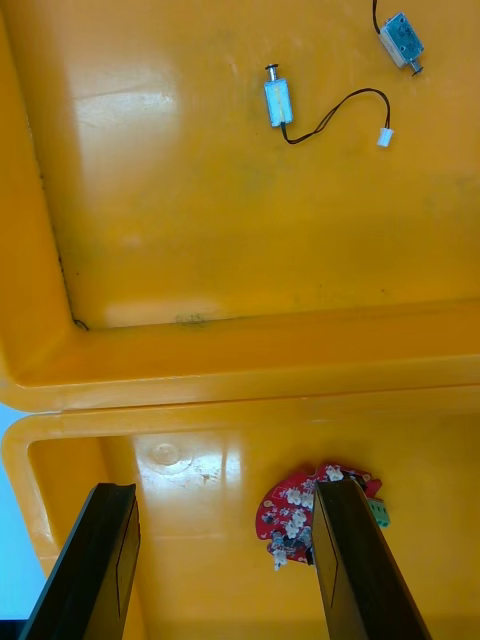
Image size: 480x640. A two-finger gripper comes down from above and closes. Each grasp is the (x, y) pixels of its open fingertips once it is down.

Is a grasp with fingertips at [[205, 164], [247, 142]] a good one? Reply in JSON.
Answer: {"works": false, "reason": "misses"}

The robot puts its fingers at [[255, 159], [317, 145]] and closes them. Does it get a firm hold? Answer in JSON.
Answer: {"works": false, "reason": "misses"}

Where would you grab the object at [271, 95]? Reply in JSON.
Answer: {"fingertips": [[244, 105], [308, 89]]}

